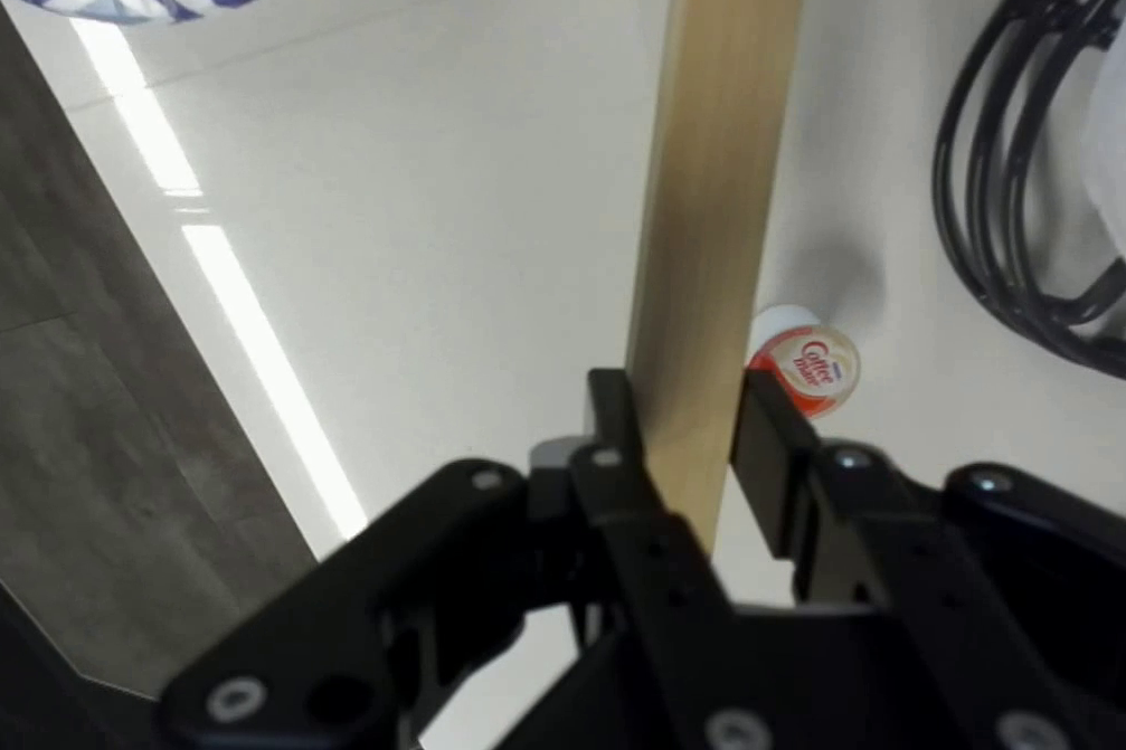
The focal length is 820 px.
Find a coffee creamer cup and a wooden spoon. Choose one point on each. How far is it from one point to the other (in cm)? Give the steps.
Coffee creamer cup: pixel (813, 370), depth ≈ 25.8 cm
Wooden spoon: pixel (720, 148), depth ≈ 14.6 cm
Difference across the image ≈ 6.9 cm
Depth difference = 25.8 − 14.6 = 11.2 cm
Distance = √(difference across the image² + depth difference²) = √(6.9² + 11.2²) = 13.2 cm
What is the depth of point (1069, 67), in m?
0.21
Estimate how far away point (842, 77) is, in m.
0.24
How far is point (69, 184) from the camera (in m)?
1.15
